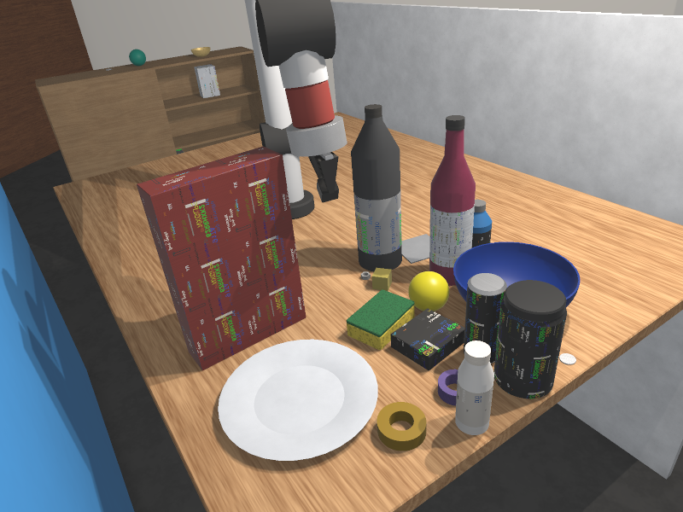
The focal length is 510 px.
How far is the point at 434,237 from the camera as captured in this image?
2.966 ft

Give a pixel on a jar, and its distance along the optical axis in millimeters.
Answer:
(529, 338), 633 millimeters

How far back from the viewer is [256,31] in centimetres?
105.3

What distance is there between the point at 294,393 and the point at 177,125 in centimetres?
200.3

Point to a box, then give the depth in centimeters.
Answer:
[227,251], 73.6 centimeters

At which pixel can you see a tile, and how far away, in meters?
[416, 248], 1.051 meters

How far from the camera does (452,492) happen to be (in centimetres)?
132.2

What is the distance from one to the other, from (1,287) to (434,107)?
1.234 meters

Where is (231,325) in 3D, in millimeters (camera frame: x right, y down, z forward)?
(-172, 109, 792)

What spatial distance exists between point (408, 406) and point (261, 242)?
1.046ft

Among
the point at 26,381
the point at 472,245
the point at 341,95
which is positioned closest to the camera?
the point at 26,381

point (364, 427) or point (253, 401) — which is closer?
point (364, 427)

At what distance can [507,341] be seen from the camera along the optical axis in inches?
25.96

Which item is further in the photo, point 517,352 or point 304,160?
point 304,160

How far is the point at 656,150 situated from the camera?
104.2 centimetres

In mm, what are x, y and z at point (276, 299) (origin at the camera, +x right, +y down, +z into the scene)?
(-107, 72, 827)

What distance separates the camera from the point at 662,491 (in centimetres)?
127.9

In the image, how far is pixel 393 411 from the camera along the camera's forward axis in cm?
66.8

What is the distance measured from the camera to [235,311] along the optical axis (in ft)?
2.578

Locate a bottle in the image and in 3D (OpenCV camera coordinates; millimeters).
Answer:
(475, 389), at (161, 161, 607)
